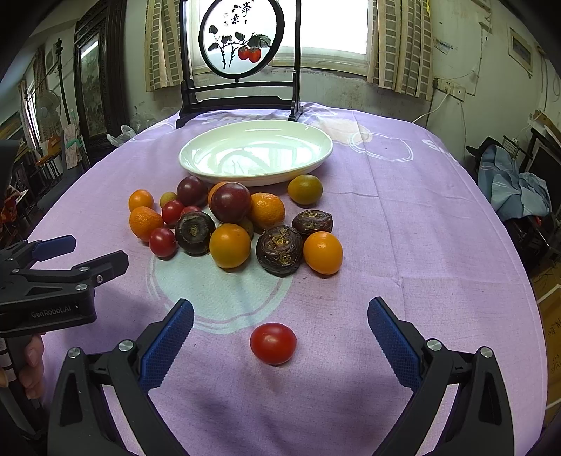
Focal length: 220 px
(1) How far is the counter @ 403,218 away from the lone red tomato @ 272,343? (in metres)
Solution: 0.222
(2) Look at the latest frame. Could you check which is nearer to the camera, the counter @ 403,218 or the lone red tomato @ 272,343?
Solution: lone red tomato
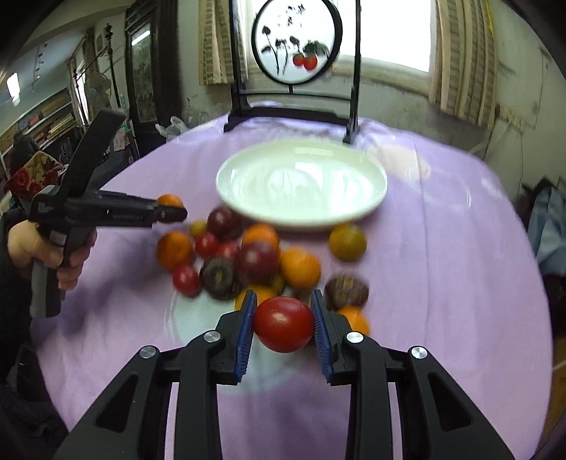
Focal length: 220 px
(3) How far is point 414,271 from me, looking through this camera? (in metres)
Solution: 0.215
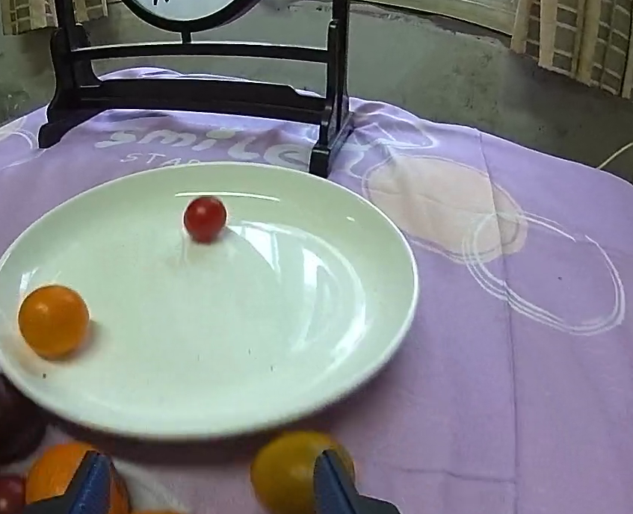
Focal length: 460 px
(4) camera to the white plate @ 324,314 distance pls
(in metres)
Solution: 0.263
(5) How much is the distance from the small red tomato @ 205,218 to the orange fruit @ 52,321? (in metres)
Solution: 0.131
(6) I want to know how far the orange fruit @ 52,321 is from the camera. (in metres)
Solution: 0.202
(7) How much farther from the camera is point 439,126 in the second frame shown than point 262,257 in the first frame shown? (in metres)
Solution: 0.578
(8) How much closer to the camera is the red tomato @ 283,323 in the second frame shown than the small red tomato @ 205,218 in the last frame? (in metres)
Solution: 0.213
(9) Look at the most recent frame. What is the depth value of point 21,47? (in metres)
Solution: 1.154
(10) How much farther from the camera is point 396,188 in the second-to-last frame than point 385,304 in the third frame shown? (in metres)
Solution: 0.070
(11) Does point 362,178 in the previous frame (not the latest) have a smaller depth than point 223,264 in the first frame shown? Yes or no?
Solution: no
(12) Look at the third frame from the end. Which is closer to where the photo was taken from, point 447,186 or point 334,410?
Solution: point 334,410
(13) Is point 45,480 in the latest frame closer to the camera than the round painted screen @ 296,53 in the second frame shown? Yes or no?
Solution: yes
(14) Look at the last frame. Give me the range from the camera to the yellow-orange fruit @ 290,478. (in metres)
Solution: 0.158
